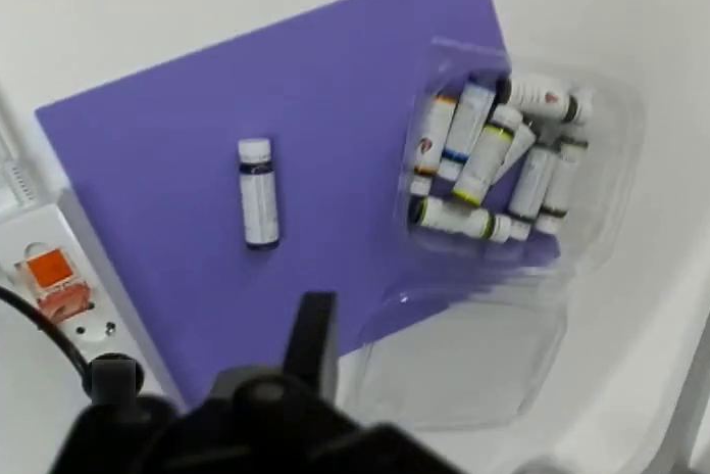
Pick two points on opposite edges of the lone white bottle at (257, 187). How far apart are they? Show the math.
Physical size ~ 7.8 cm
Opposite edges: (253, 138), (264, 248)
Size in pixels = sqrt((264 - 253)**2 + (248 - 138)**2) = 111 px
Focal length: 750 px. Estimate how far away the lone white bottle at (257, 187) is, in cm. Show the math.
Distance = focal length * physical size / size in pixels = 750 * 7.8 / 111 = 52.7 cm
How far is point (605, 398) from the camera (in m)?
0.708
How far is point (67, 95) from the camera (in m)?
0.484
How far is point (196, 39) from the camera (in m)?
0.498
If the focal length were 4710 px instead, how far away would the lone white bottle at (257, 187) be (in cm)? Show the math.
Distance = focal length * physical size / size in pixels = 4710 * 7.8 / 111 = 331.0 cm
